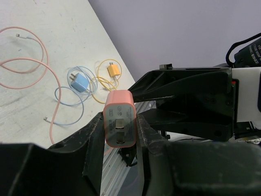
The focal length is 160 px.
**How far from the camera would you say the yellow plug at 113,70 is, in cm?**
62.6 centimeters.

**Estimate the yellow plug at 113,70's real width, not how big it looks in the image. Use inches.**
1.7 inches.

